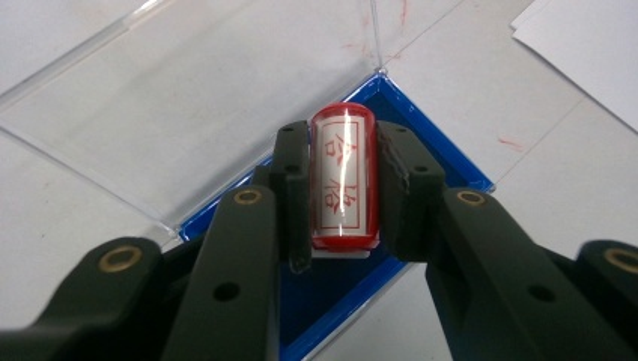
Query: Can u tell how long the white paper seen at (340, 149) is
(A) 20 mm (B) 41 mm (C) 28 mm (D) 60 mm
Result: B
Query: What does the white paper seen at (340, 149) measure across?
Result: 15 mm
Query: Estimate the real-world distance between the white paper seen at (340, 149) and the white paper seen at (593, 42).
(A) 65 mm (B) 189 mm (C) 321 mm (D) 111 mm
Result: B
